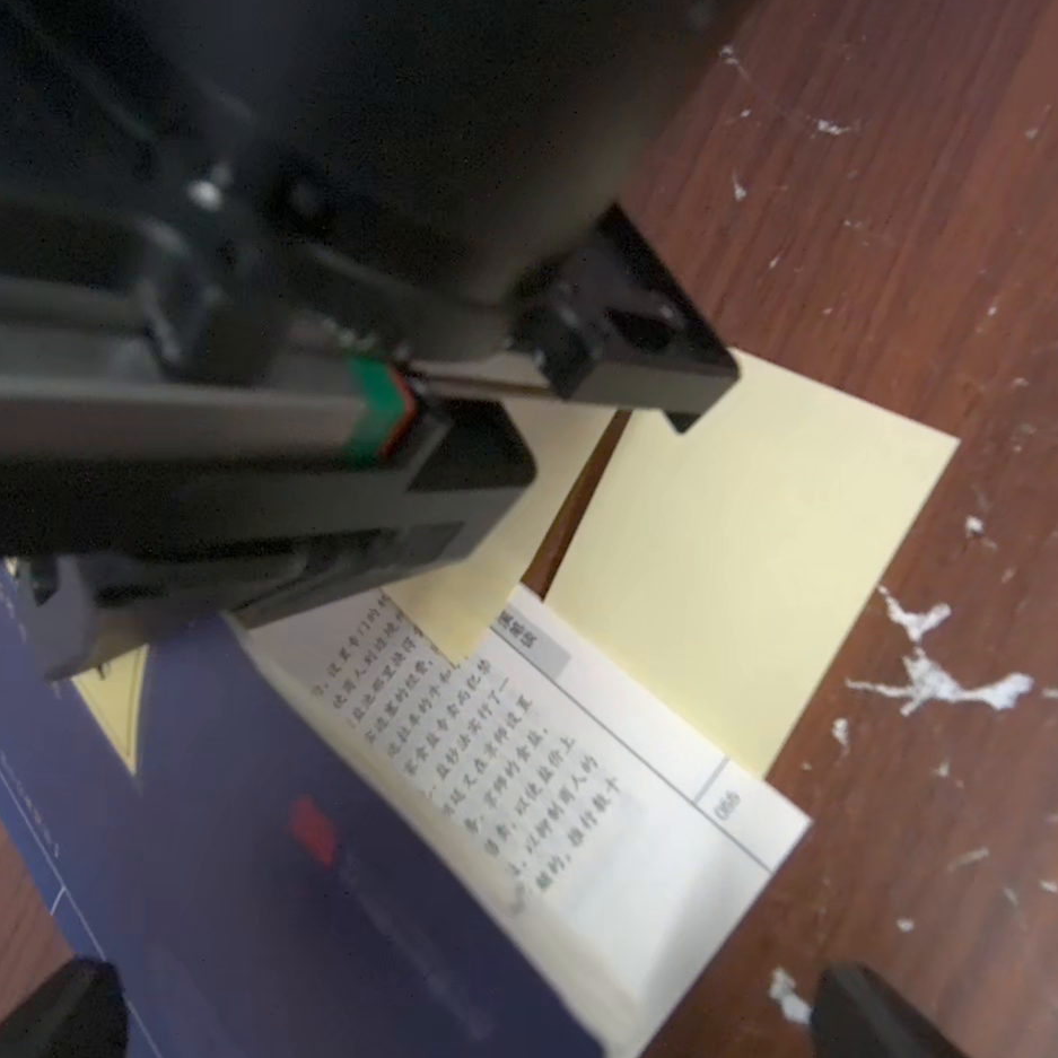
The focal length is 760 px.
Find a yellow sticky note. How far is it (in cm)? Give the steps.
Pixel: (743, 526)
Edge pixels: (648, 687), (821, 385)
Size in the image = √((821 − 648)² + (687 − 385)²) = 348 px
Physical size ≈ 6.6 cm
Distance from the camera = focal length × physical size / size in the image = 760 × 6.6 / 348 = 14.4 cm
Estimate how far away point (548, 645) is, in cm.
16.0
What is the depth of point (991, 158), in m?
0.149
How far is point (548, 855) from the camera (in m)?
0.149
